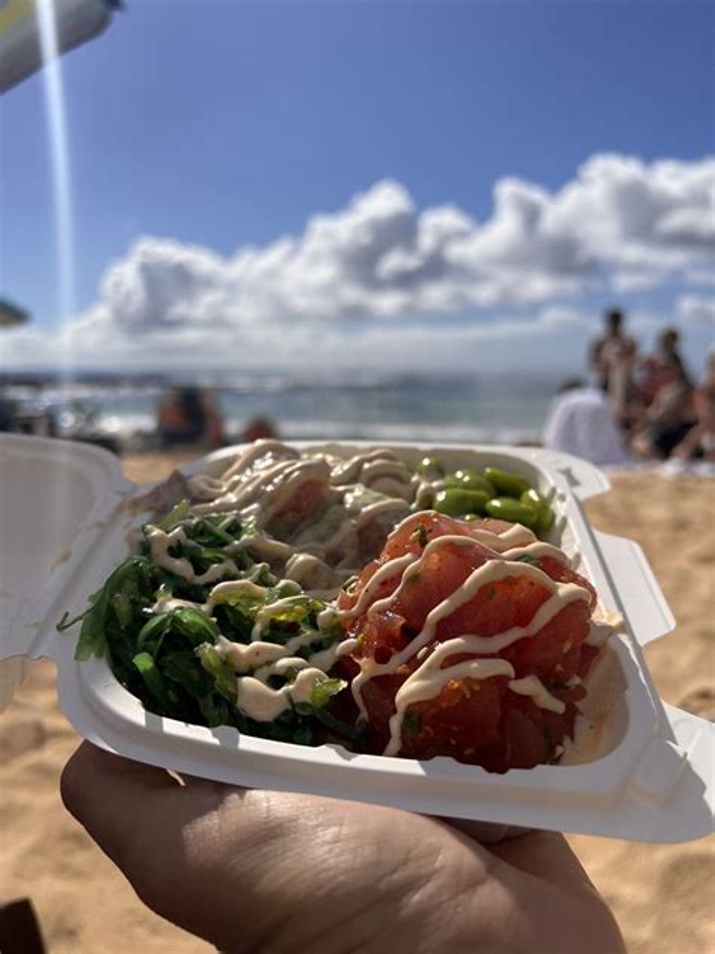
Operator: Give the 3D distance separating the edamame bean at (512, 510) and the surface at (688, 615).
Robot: 17.5 cm
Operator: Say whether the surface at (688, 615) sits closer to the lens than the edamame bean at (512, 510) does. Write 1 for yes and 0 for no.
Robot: 0
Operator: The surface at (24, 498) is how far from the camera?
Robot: 31.6 cm
